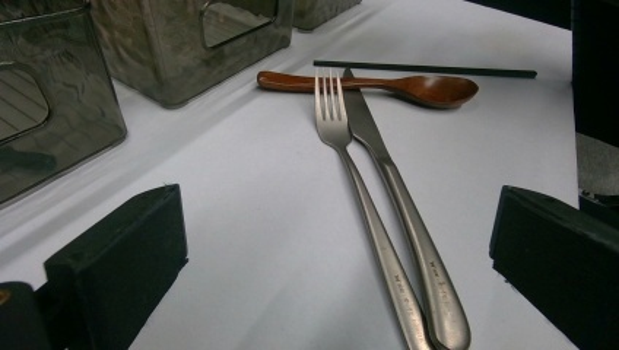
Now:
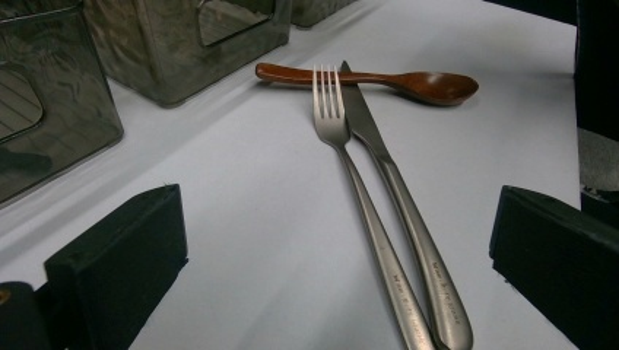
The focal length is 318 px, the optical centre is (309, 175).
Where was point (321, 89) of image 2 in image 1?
[323, 92]
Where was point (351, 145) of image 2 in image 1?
[352, 147]
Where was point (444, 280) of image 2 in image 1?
[442, 279]
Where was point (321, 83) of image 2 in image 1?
[323, 87]
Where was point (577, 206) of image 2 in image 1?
[576, 206]
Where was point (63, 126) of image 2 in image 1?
[68, 125]
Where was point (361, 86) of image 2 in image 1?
[362, 90]
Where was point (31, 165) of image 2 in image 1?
[35, 164]
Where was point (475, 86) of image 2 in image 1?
[474, 89]
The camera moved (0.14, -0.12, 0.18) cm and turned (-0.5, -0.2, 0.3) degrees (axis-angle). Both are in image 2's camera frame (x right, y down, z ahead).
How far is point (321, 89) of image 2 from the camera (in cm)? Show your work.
Same point in image 1: (323, 92)
Lens distortion: small
With the camera's turn undone = (323, 92) rotated by (0.5, 0.2, -0.3) degrees = (324, 89)
Parallax in x = 324 - 321 = 3 px, too small to triangulate
Depth ≈ 24.4 cm
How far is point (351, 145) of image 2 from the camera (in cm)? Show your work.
Same point in image 1: (352, 147)
Lens distortion: small
With the camera's turn undone = (352, 147) rotated by (0.5, 0.2, -0.3) degrees = (353, 144)
Parallax in x = 353 - 351 = 2 px, too small to triangulate
Depth ≈ 21.6 cm
